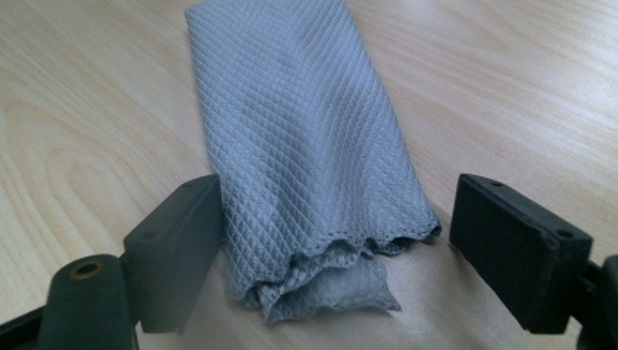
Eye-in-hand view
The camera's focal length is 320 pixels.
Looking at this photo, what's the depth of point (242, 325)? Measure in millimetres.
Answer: 91 millimetres
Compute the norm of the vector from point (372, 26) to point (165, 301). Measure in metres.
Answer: 0.148 metres
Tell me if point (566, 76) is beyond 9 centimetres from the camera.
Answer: yes
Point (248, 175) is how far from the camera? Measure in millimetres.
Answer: 101 millimetres
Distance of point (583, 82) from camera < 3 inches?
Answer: no
